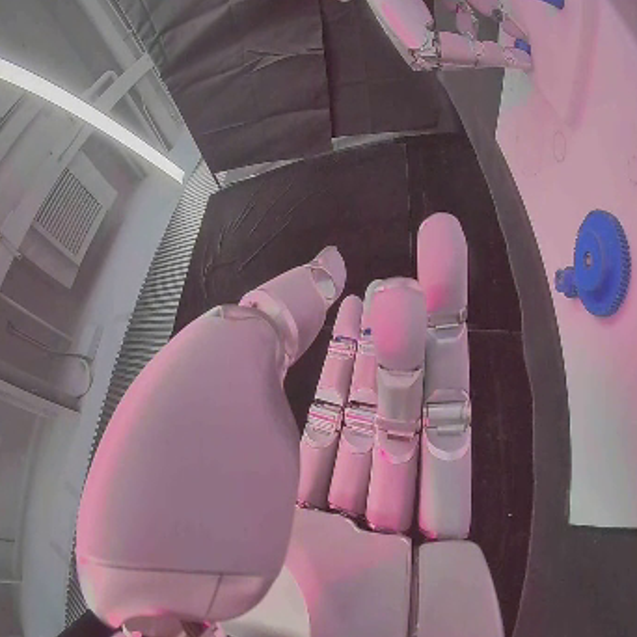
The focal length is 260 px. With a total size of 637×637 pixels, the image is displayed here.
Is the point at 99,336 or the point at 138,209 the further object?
the point at 138,209

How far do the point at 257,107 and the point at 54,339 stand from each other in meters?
1.721

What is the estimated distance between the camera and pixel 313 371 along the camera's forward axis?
737 millimetres

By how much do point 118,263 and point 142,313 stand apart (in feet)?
2.120

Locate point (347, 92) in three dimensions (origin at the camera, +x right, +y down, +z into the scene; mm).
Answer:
(158, -835, 1027)

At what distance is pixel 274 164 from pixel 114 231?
143.1 centimetres

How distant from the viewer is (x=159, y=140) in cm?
206.8

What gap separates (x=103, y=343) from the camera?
3.757 feet

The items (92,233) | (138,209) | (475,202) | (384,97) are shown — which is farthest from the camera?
(138,209)

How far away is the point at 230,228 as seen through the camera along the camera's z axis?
1161 mm

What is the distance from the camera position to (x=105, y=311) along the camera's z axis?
4.135ft

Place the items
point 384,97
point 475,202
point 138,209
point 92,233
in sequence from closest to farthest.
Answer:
point 475,202 < point 384,97 < point 92,233 < point 138,209

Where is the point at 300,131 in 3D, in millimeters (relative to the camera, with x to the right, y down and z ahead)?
(-65, -745, 1154)

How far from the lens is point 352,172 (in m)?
1.063

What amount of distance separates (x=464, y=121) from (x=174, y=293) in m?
1.257

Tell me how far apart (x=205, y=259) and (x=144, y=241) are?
0.780 m

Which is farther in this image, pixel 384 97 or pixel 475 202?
pixel 384 97

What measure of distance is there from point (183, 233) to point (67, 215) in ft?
3.064

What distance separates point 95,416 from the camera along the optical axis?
938 millimetres

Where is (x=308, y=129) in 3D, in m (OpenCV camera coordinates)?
(-0.028, -0.747, 1.146)

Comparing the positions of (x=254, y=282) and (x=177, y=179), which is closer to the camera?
(x=254, y=282)

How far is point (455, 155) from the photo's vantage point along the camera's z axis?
0.950m

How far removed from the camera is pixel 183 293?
1.093 metres
